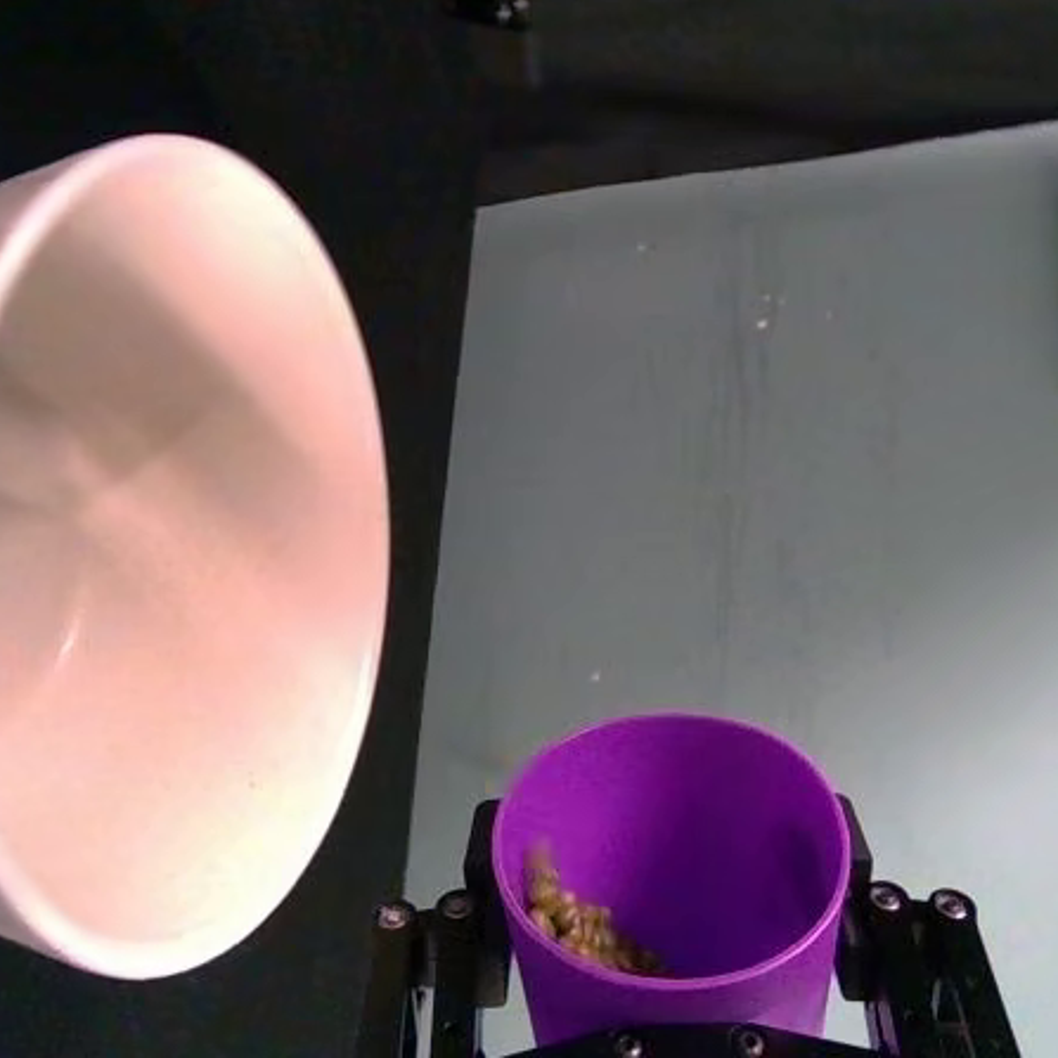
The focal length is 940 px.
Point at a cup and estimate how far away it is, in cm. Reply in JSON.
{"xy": [117, 500], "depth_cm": 21.5}
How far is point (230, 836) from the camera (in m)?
0.175
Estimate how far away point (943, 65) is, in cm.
79.8
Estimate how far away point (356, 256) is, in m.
0.399
